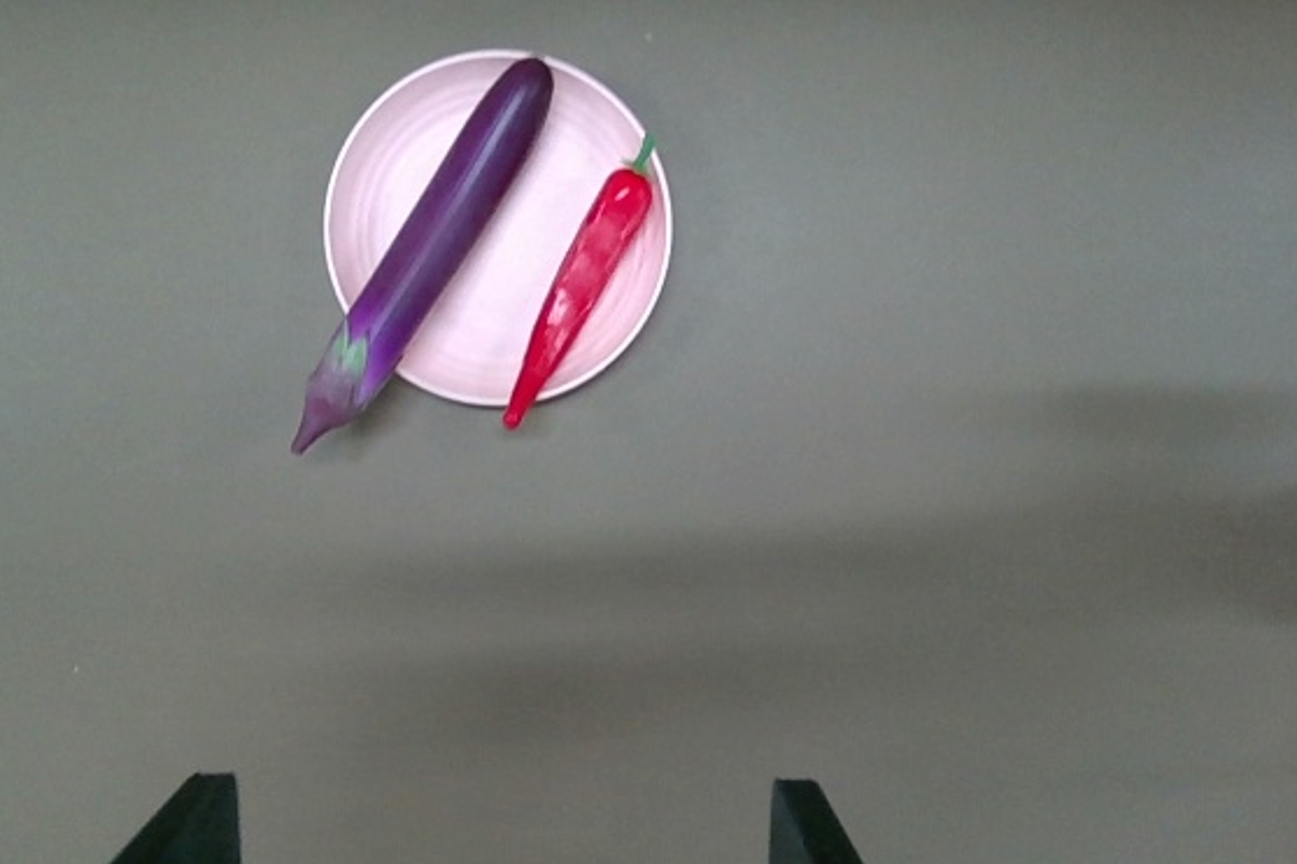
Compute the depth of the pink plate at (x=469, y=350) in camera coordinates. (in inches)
Roughly 21 inches from the viewpoint.
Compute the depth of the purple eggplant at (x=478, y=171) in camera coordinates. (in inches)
Roughly 19 inches from the viewpoint.
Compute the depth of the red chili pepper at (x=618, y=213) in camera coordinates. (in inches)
Roughly 20 inches from the viewpoint.
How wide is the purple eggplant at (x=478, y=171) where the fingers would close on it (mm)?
I'd put it at 35 millimetres.
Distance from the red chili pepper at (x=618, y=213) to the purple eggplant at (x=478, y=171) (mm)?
My estimate is 80 millimetres.
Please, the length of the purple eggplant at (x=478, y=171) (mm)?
Looks like 247 millimetres.
